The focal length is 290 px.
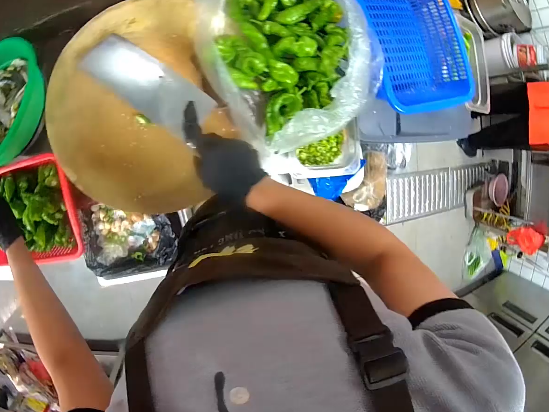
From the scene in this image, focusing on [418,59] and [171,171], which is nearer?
[171,171]

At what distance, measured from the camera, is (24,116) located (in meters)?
0.382

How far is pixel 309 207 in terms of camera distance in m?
0.380

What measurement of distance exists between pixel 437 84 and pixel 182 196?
0.721m

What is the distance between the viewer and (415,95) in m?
0.621

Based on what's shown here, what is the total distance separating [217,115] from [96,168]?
0.813ft

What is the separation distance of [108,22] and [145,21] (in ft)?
0.255

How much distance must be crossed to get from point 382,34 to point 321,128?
0.393 m

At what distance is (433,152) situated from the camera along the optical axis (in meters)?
1.778

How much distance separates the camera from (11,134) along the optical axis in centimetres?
36.1

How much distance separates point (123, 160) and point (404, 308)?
0.495 m

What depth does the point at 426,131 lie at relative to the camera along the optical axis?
71.6 cm

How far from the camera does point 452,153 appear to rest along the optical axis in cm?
184.7

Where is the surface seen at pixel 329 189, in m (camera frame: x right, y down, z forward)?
(0.222, -0.068, 1.153)

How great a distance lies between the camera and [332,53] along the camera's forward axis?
447mm

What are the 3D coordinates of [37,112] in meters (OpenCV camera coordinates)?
(-0.496, -0.201, 0.429)

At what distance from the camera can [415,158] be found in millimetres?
1729

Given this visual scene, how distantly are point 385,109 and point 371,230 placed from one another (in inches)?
17.09

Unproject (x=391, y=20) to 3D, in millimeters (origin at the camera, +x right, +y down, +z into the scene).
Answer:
(321, -476, 593)
